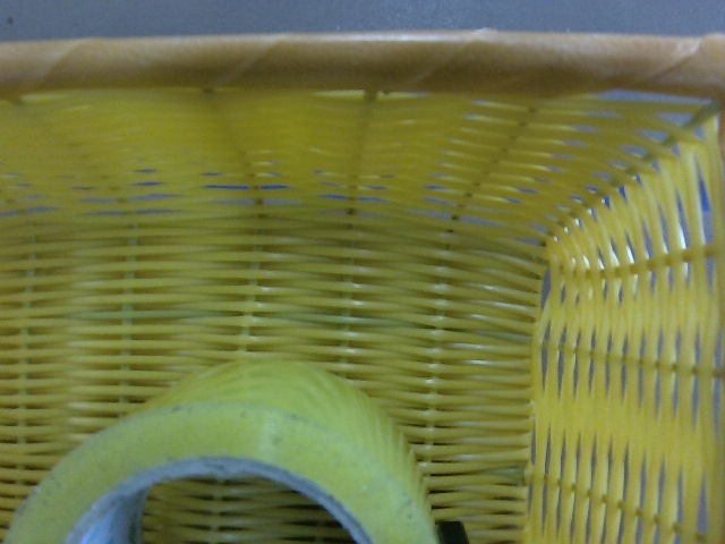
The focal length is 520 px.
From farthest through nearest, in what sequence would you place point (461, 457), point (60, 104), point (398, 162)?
point (461, 457) → point (398, 162) → point (60, 104)

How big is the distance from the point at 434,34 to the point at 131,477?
114 millimetres

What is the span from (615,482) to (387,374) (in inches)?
2.82

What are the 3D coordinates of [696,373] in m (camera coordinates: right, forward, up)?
(0.080, 0.126, -0.025)

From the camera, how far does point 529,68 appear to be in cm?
11.6

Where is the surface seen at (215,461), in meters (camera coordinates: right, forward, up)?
(-0.030, 0.107, -0.039)

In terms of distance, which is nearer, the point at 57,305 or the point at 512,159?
the point at 512,159

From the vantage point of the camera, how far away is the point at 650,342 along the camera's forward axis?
13.8 centimetres

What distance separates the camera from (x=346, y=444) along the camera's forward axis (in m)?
0.109

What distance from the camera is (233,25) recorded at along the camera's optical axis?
0.183 meters

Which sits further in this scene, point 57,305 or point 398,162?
point 57,305

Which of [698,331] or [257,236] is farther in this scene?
[257,236]

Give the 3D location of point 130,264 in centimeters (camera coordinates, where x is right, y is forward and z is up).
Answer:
(-7.6, 17.2, 0.2)

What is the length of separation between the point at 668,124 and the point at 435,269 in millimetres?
76

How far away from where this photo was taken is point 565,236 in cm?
16.4

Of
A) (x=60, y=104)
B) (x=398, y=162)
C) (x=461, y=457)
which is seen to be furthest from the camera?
(x=461, y=457)

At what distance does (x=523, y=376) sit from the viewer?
171mm

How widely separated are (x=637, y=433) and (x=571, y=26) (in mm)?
132

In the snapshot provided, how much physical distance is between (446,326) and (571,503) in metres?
0.064

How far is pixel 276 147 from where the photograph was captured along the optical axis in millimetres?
145

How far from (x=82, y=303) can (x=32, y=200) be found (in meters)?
0.036

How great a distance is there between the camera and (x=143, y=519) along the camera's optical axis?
16.9 centimetres

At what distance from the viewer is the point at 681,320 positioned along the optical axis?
131 millimetres
